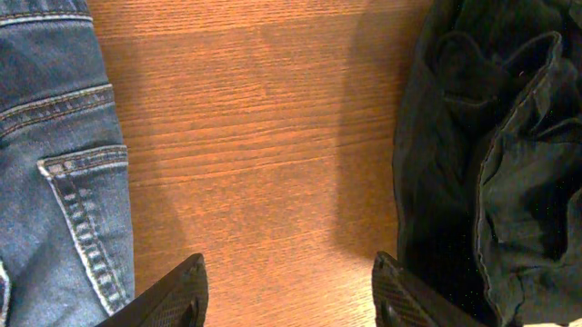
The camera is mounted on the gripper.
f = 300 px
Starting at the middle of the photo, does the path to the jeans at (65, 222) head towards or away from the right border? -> away from
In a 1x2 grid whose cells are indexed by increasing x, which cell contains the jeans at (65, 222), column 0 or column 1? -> column 0
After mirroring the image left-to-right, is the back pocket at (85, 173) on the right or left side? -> right
